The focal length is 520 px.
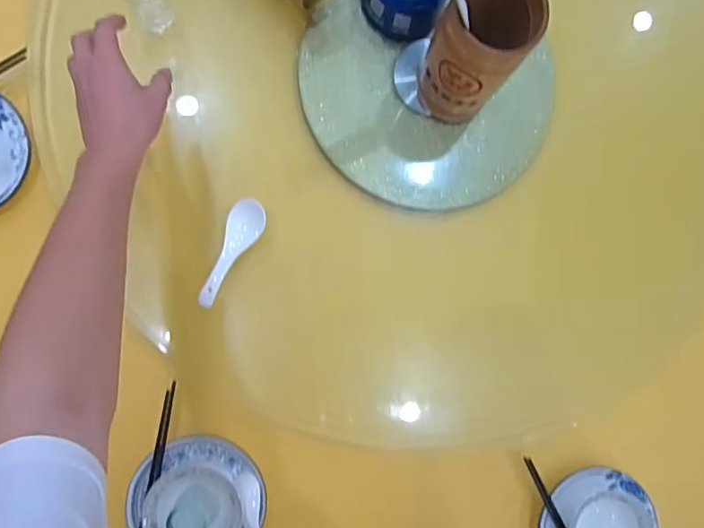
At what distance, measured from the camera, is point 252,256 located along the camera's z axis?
2.234 feet

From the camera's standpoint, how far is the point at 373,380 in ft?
2.32

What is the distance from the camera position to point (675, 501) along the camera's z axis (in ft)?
2.46

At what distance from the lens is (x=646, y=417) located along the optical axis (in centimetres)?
78.7

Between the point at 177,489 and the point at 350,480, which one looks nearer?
the point at 177,489

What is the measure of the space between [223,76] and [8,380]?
510mm

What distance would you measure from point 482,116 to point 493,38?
138 millimetres

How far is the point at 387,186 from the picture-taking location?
26.84 inches

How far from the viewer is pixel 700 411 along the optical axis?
0.75 m

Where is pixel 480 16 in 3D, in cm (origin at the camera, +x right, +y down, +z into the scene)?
(13.6, -26.1, 59.0)

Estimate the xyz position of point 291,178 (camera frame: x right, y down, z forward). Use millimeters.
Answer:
(-78, -107, 691)

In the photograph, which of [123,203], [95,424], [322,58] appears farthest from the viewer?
[322,58]

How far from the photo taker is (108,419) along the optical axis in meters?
0.34

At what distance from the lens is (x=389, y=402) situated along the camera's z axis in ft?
2.30

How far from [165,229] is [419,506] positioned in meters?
0.49

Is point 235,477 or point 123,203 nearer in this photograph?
point 123,203

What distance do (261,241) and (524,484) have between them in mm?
482

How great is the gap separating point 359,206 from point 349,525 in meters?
0.42

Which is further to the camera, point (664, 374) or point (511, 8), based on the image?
point (664, 374)

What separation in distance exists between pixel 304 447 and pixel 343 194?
34.0 cm

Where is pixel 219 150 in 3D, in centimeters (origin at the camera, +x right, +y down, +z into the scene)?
(-17.0, -14.2, 68.5)

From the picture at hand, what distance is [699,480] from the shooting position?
2.418ft

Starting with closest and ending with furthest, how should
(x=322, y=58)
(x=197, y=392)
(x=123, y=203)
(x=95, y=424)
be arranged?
(x=95, y=424), (x=123, y=203), (x=197, y=392), (x=322, y=58)
